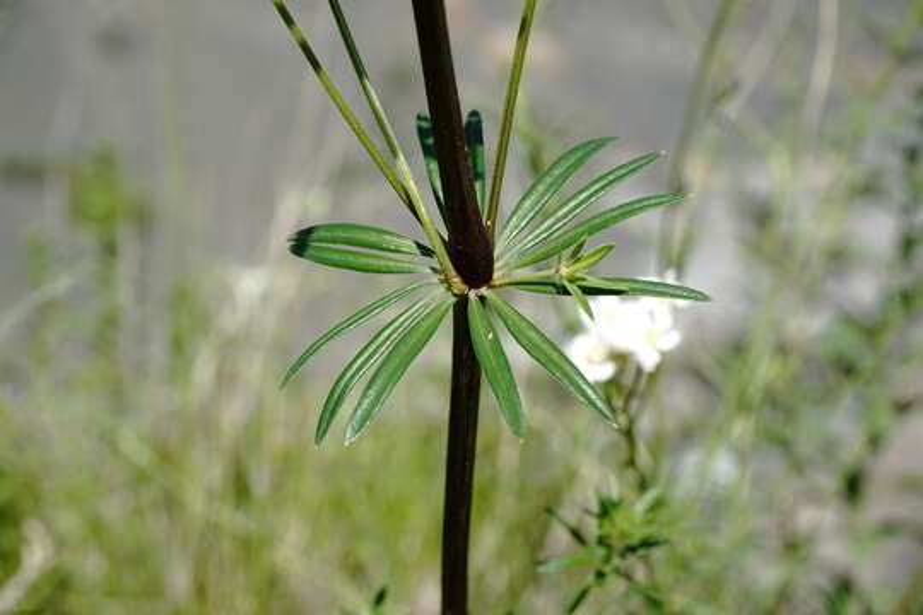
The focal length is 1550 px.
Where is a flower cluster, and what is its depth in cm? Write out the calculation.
Position in the image: (624, 335)
Edges: (570, 356), (681, 303)
Span in pixels = sqrt((681 - 570)**2 + (356 - 303)**2) = 123 px
Physical span ~ 2.4 cm
Distance = focal length * physical span / span in pixels = 1550 * 2.4 / 123 = 30.2 cm
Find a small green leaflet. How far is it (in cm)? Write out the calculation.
Position in the image: (612, 287)
Edges: (510, 284), (710, 298)
Span in pixels = sqrt((710 - 510)**2 + (298 - 284)**2) = 200 px
Physical span ~ 2.9 cm
Distance = focal length * physical span / span in pixels = 1550 * 2.9 / 200 = 22.5 cm
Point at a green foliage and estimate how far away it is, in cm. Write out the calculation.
Position in the image: (496, 366)
Edges: (472, 298), (522, 436)
Span in pixels = sqrt((522 - 472)**2 + (436 - 298)**2) = 147 px
Physical span ~ 2.1 cm
Distance = focal length * physical span / span in pixels = 1550 * 2.1 / 147 = 22.1 cm
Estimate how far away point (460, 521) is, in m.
0.24
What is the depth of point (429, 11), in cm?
20.4
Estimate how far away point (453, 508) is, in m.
0.24
